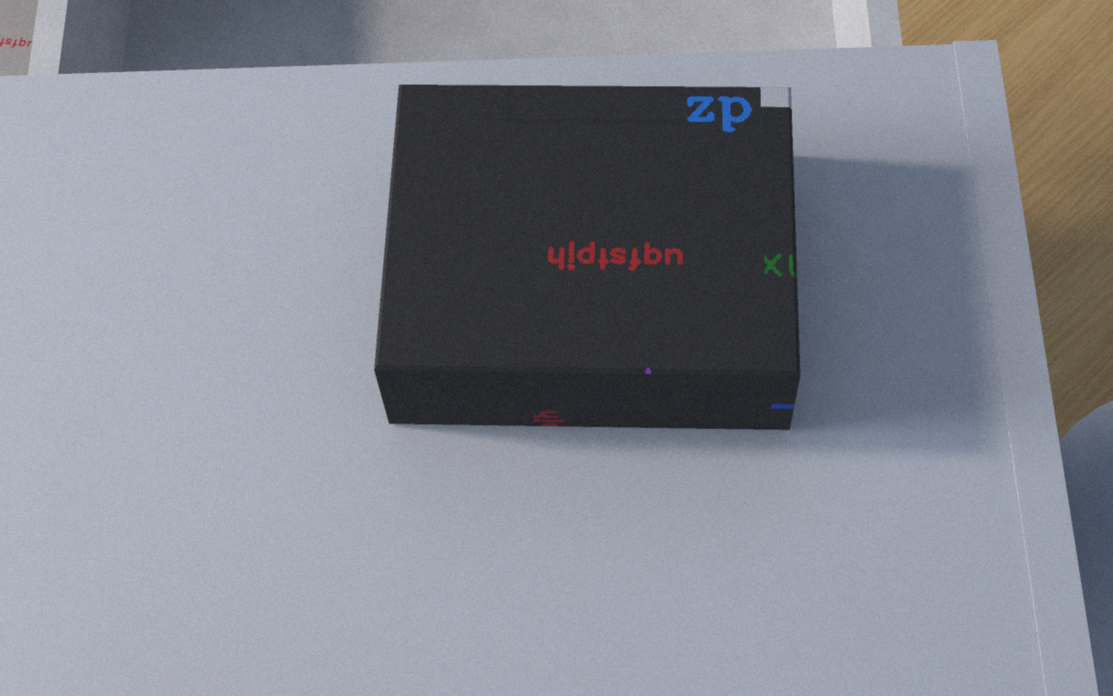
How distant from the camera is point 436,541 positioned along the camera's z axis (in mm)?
389

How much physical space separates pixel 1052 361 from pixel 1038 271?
0.044 metres

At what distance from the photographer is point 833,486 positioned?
15.40 inches

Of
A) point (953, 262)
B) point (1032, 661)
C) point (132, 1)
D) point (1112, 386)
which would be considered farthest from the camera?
point (1112, 386)

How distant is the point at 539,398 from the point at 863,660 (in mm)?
86

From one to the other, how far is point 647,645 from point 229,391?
110 millimetres

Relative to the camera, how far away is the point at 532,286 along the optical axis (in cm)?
38.4

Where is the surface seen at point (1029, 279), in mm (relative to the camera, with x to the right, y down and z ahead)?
(107, -15, 412)

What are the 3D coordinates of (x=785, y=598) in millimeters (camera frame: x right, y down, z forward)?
(48, 52, 380)

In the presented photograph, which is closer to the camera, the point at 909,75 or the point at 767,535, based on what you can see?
the point at 767,535

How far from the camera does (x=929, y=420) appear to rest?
39.8 centimetres

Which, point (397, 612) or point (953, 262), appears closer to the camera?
point (397, 612)

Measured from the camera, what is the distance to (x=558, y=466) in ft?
1.298

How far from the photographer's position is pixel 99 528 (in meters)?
0.392

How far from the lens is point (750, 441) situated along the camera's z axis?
0.397 meters

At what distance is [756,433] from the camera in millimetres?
397

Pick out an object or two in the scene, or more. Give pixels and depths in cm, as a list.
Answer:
- box (590, 257): 38.6 cm

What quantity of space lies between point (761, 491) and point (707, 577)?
0.075ft
